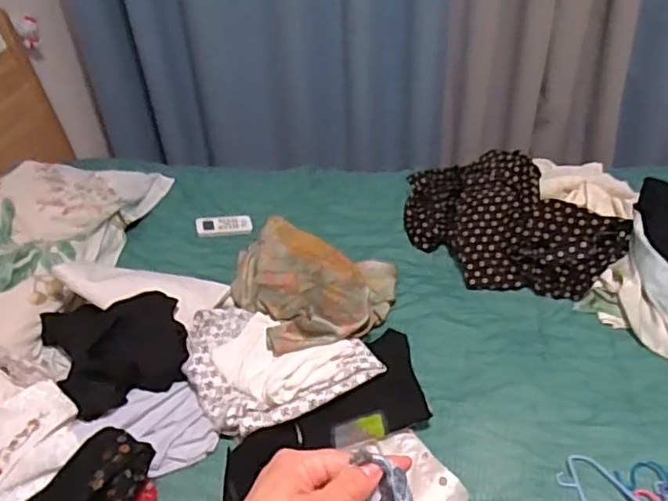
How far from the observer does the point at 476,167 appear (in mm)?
1455

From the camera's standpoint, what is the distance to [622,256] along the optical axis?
3.798ft

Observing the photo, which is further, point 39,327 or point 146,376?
point 39,327

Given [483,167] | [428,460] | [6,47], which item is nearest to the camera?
[428,460]

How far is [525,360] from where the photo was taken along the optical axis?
1125 mm

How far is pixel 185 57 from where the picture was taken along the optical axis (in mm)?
2079

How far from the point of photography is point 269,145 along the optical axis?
232.0cm

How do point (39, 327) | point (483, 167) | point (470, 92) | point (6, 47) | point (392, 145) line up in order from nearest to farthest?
point (39, 327), point (483, 167), point (6, 47), point (470, 92), point (392, 145)

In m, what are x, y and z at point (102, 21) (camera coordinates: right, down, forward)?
(-0.770, -0.761, 1.985)

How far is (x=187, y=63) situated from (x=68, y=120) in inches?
18.09

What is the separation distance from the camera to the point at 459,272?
1.268 meters

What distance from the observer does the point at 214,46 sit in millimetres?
2053

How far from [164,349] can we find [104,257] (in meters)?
0.396

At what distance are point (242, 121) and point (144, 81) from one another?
37.1cm

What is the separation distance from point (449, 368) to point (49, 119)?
1.428 metres

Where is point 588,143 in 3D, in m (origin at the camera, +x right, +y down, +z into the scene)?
(0.831, -0.349, 1.949)

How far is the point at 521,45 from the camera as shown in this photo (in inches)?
70.52

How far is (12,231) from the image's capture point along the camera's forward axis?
4.302 feet

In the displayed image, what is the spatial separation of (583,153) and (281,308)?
1.293 meters

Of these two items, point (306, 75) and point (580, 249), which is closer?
point (580, 249)

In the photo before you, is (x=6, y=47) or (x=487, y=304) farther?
(x=6, y=47)

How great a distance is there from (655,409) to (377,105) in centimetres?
138.0

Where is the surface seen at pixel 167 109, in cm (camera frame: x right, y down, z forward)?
(-61.2, -51.6, 219.4)
